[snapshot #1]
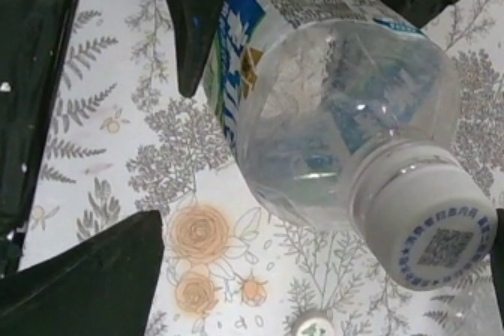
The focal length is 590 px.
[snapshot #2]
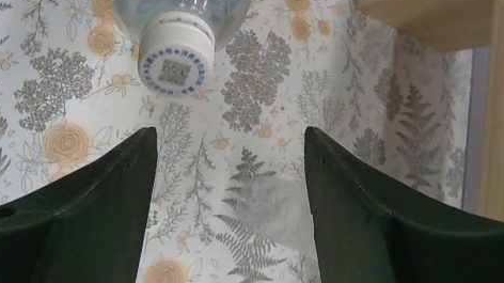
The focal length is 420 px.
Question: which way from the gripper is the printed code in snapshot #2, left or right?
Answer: Left.

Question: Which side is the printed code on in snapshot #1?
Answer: Right.

